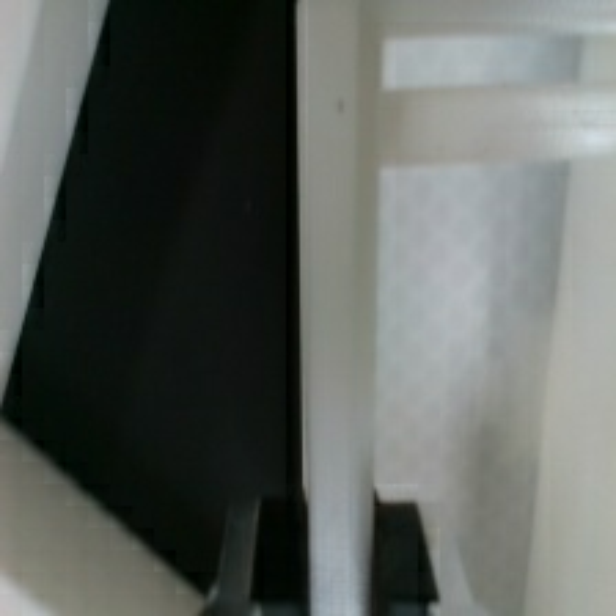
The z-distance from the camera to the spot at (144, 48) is 12.5cm.
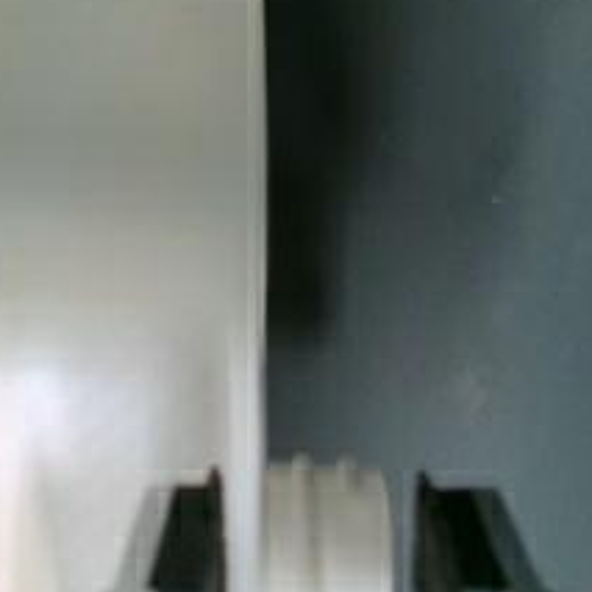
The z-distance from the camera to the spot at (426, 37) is 9.5cm.
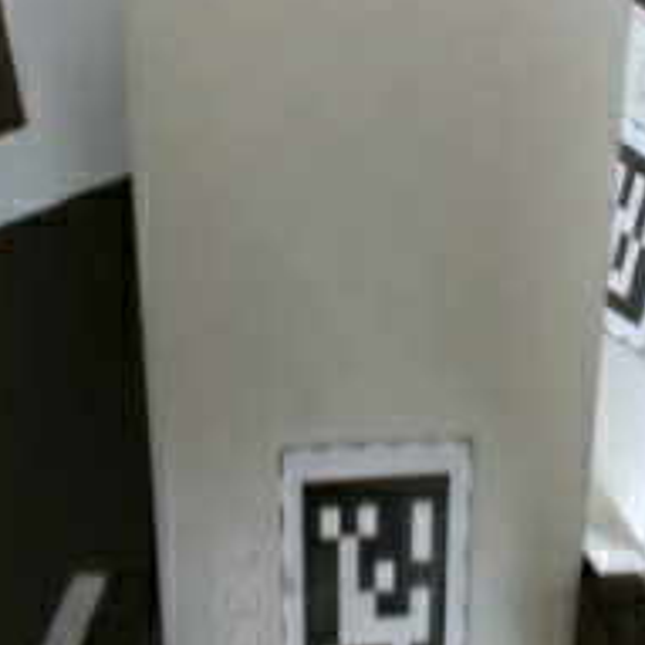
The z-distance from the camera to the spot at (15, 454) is 14.0cm.
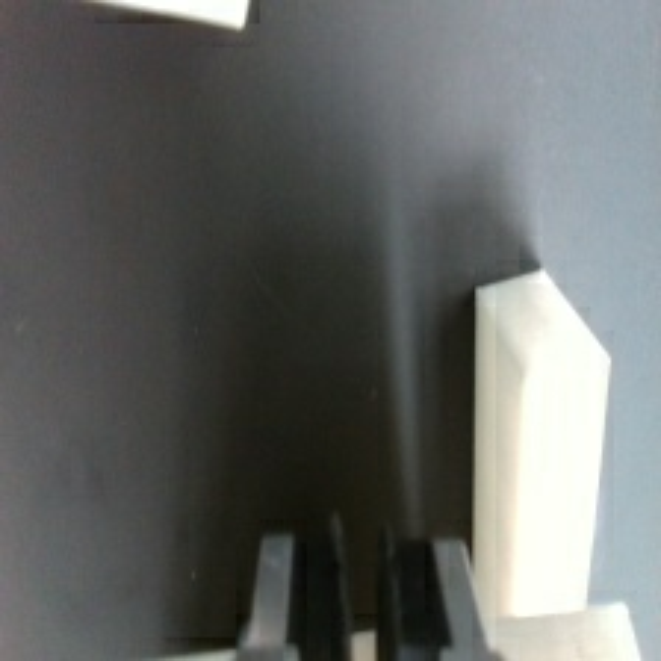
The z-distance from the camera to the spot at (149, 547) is 14.5cm.
